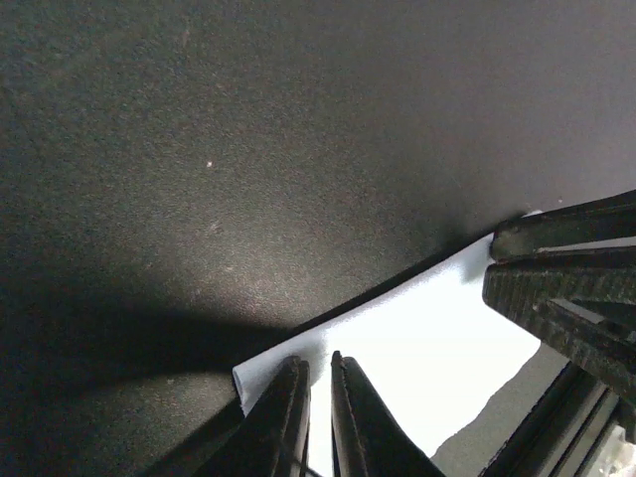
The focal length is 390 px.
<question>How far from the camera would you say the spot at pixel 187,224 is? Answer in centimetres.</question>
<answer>around 7.8 centimetres</answer>
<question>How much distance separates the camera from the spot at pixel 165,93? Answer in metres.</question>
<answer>around 0.073 metres</answer>
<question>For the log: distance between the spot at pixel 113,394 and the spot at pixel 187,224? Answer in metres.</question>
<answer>around 0.036 metres</answer>
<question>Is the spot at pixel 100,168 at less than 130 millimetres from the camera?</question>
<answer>yes</answer>
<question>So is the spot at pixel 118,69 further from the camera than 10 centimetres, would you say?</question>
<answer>no</answer>
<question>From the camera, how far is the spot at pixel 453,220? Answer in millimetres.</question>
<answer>around 131 millimetres</answer>
